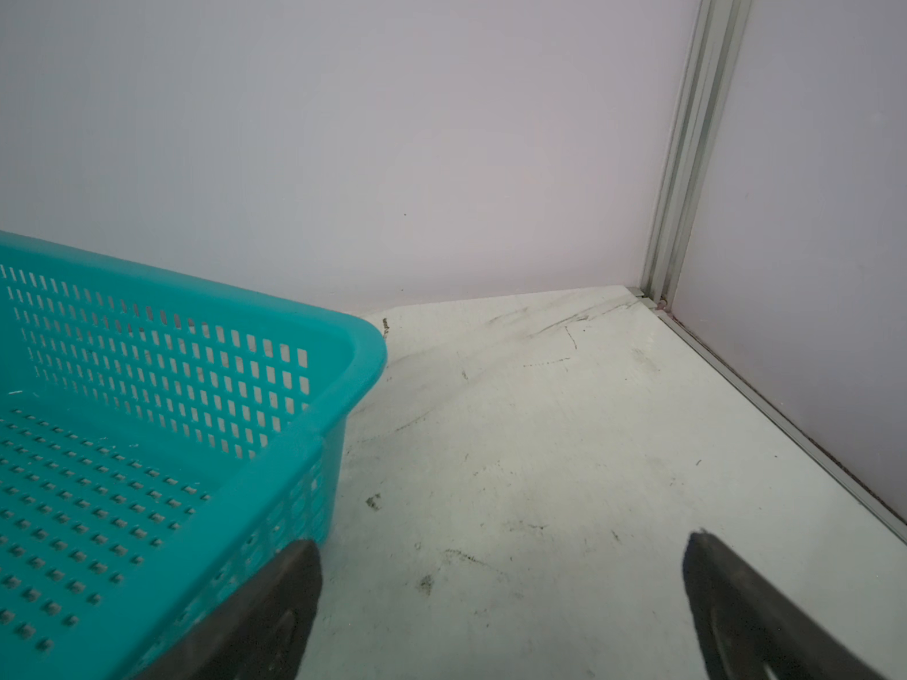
The side offset from the fingertips to the teal perforated basket at [336, 419] works out to 5.3 cm left.
The distance between the camera and the teal perforated basket at [336, 419] comes out to 13.1 cm.
In end-effector coordinates, the vertical delta from the gripper's pointing axis to the teal perforated basket at [336, 419] is 0.4 cm up.
